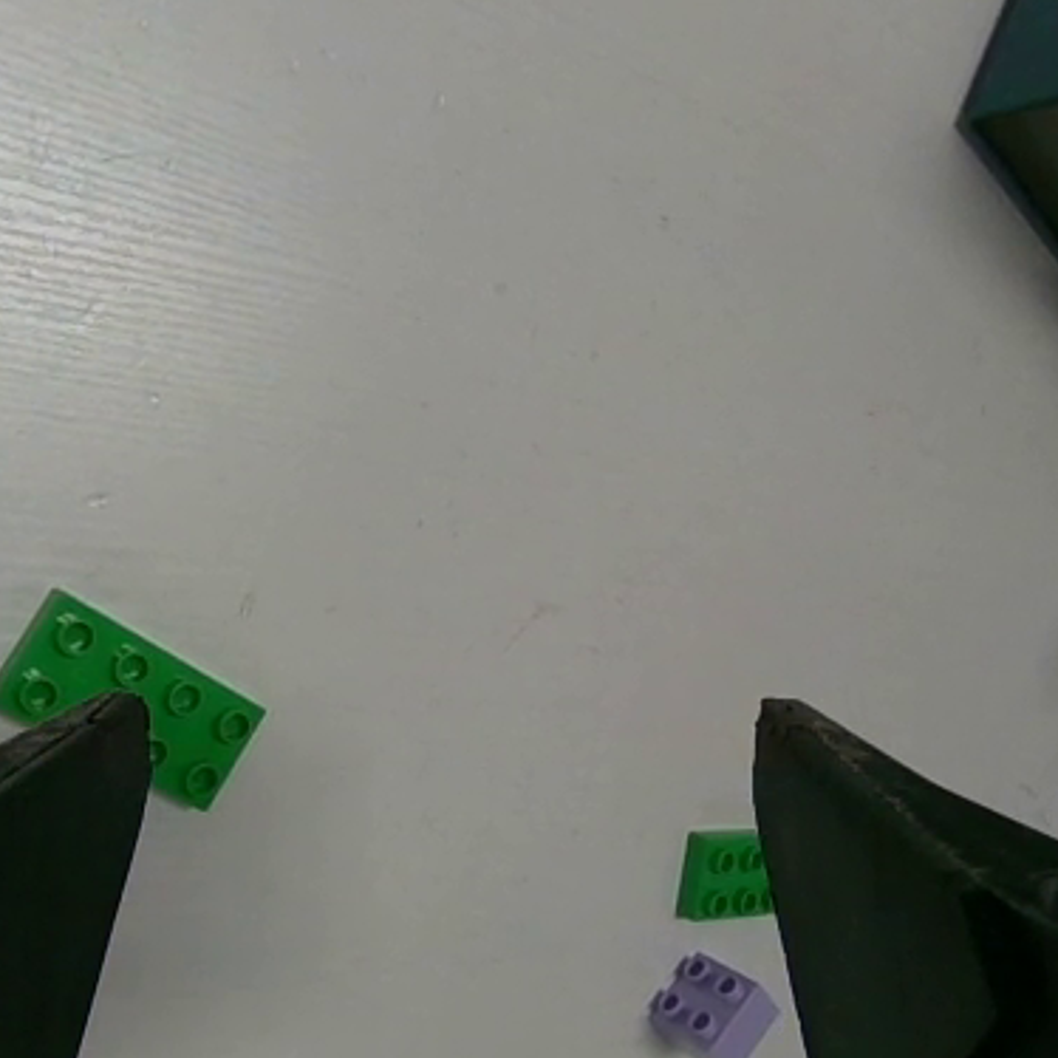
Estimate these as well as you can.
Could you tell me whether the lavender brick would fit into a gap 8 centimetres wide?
Yes.
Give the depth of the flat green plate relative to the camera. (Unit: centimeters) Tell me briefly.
About 28.9 centimetres from the camera.
